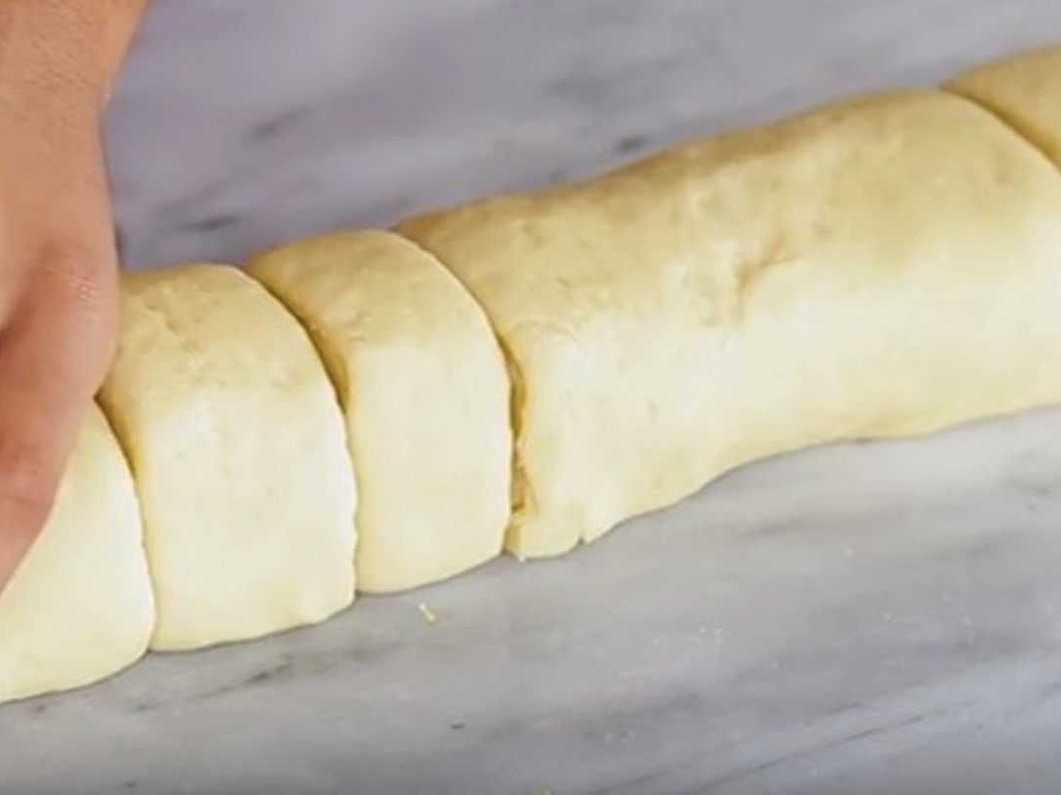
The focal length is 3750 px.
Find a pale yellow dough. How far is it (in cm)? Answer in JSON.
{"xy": [231, 457], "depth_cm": 60.0}
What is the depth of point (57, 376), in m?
0.547
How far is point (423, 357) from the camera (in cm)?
61.1
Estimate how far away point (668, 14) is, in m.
0.754
